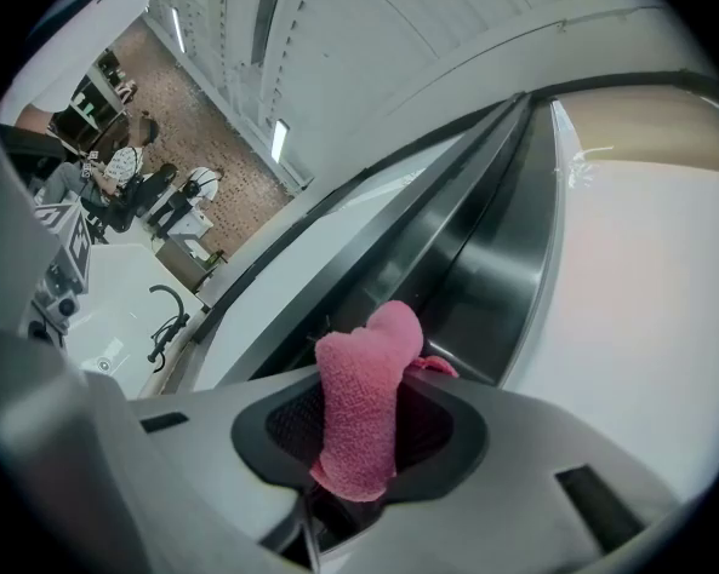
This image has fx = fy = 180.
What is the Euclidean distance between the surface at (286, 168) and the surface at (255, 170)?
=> 0.66 m
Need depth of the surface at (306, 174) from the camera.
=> 2.95 m
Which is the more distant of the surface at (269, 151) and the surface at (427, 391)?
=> the surface at (269, 151)
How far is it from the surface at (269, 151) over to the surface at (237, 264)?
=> 2.31 m
